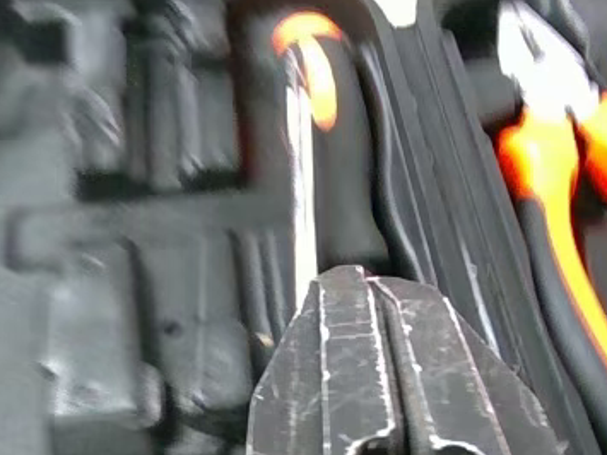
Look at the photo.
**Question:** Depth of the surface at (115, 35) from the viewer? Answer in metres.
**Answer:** ~0.190 m

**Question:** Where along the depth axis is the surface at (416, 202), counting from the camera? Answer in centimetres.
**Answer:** ~15.4 cm

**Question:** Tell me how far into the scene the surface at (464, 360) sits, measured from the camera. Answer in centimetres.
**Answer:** ~7.1 cm

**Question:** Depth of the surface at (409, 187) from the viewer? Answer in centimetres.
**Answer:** ~15.6 cm

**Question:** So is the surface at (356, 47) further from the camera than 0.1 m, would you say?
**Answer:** yes

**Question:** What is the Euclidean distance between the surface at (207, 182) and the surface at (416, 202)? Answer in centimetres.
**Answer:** ~5.4 cm

